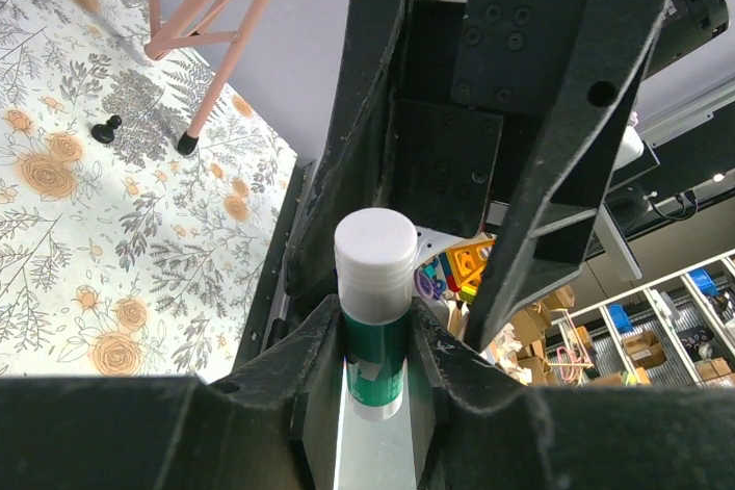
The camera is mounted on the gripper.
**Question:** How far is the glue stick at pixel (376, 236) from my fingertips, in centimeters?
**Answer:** 4.8 cm from the fingertips.

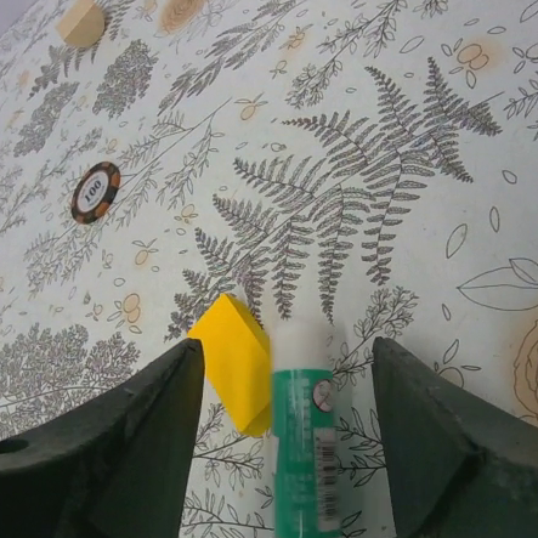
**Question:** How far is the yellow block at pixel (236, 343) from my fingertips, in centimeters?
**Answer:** 4.6 cm from the fingertips.

